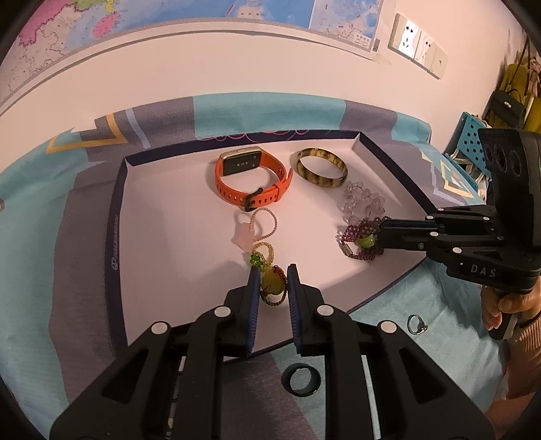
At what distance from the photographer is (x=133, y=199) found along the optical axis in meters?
0.157

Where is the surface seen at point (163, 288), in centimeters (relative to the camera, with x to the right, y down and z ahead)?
(-7.3, 4.7, 12.0)

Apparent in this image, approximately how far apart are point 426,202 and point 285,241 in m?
0.172

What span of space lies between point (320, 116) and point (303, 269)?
0.890 ft

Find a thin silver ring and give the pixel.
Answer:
(417, 324)

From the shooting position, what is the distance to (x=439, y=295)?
14.6 cm

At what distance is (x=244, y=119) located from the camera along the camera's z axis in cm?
27.1

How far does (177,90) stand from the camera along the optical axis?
21.7cm

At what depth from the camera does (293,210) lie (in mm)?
183

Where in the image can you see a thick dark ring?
(301, 379)

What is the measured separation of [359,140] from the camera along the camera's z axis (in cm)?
26.2

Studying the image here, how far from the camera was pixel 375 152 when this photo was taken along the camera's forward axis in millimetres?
243

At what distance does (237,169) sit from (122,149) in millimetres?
180

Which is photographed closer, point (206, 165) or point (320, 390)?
point (320, 390)

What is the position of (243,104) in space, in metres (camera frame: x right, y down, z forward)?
(-0.039, -0.158, 0.255)

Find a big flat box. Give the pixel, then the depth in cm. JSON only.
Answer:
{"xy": [118, 202], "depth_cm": 13.4}

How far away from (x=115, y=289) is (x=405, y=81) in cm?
57.2

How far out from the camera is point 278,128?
0.300 m

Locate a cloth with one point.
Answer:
(50, 237)

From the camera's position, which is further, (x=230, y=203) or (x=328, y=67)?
(x=328, y=67)

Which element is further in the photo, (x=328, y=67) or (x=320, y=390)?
(x=328, y=67)
